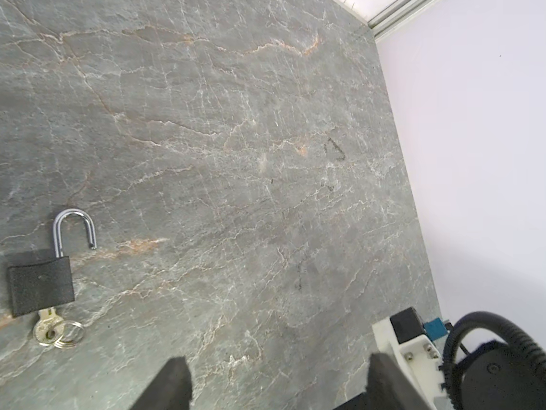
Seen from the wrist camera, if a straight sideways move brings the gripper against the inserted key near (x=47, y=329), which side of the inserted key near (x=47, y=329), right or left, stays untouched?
left
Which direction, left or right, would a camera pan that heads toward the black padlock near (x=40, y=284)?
left
